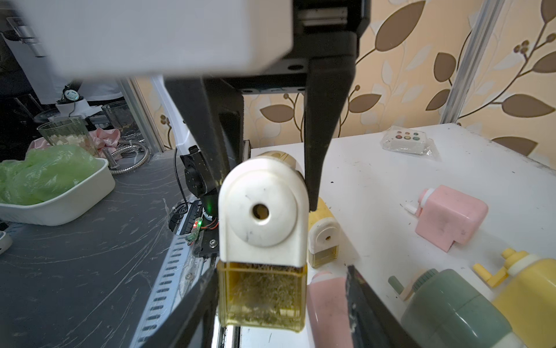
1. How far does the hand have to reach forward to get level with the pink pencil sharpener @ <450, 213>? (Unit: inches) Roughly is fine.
~7 inches
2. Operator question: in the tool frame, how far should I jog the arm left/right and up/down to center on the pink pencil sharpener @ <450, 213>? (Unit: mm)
right: 240 millimetres, down: 89 millimetres
